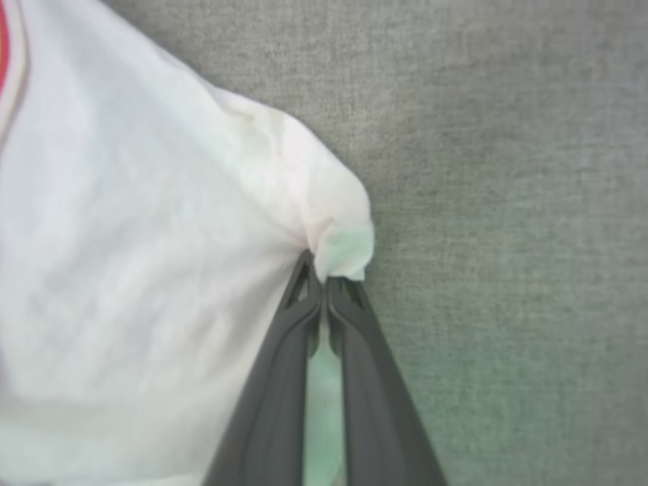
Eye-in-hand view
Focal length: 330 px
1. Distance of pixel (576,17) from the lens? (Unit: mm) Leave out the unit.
77
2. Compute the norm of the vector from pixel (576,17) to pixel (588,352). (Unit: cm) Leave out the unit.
8.9
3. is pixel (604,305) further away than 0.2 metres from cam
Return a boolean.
false
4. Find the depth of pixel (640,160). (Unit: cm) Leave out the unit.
8.1
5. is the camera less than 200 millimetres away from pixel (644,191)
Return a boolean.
true
